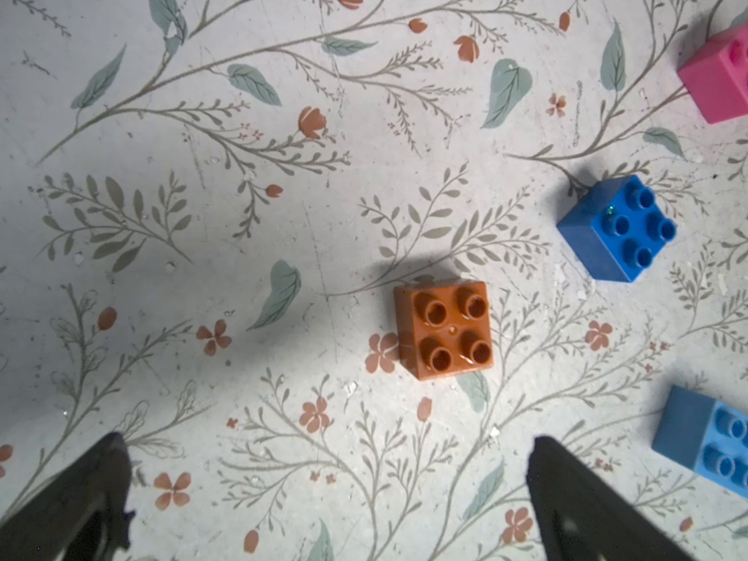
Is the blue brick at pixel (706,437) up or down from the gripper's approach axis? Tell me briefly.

Go down.

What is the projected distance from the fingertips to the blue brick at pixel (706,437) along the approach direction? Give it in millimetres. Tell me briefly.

52 mm.

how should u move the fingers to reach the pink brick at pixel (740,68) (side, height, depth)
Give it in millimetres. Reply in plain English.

Should be 182 mm to the right, 73 mm up and 127 mm forward.

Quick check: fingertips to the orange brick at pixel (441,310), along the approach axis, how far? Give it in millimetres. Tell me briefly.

Around 54 mm forward.

